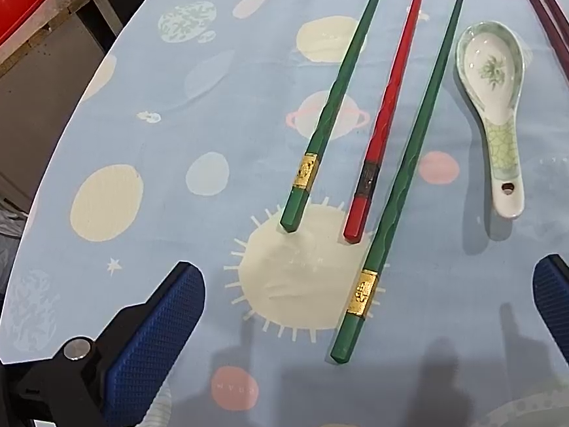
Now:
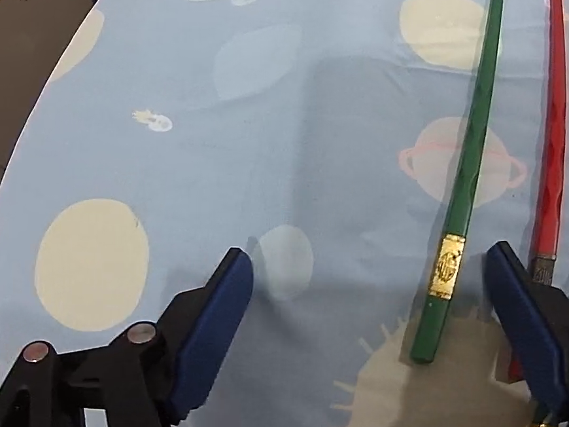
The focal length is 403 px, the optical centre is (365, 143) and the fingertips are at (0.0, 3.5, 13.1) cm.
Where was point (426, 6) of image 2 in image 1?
[317, 27]
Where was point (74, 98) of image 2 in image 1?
[97, 111]
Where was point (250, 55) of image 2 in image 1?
[206, 72]
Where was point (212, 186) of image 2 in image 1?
[179, 146]
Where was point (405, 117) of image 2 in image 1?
[291, 95]
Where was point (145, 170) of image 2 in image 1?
[143, 145]
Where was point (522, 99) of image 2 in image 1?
[375, 75]
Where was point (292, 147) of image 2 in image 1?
[224, 118]
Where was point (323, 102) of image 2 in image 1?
[244, 92]
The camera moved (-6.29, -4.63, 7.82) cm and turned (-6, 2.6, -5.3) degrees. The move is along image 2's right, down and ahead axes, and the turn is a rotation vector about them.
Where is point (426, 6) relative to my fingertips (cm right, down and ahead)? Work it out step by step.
Same point in image 1: (317, 27)
Lens distortion: small
Corrected for the turn = (317, 27) rotated by (6, -2.6, 5.3) degrees = (310, -26)
Shift in x = 310 - 426 = -116 px
Pixels from centre = 310 - 365 = -55 px
Depth = (focal length × move right - pixels from centre × move ahead) / shift = (403 × (-6.29) - (-55) × 7.82) / (-116) = (-2534.87 - (-430.1)) / (-116) = -2104.77 / (-116) = 18.1 cm
Right of the camera ≈ 2.9 cm
Down from the camera ≈ -6.4 cm
Offset = (right, down, depth) - fingertips = (2.9, -6.4, 18.1) - (0.0, 3.5, 13.1) = (2.9, -9.9, 5.0) cm
Would the fingertips close on that exact spot? no
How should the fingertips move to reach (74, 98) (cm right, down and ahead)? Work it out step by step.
Same point in image 1: (97, 111)
Lens distortion: too large to triangulate
Depth by eye ≈ 15.5 cm
Right of the camera ≈ -13.9 cm
Down from the camera ≈ -2.1 cm
Offset = (right, down, depth) - fingertips = (-13.9, -2.1, 15.5) - (0.0, 3.5, 13.1) = (-13.9, -5.6, 2.4) cm
Would the fingertips close on that exact spot? no
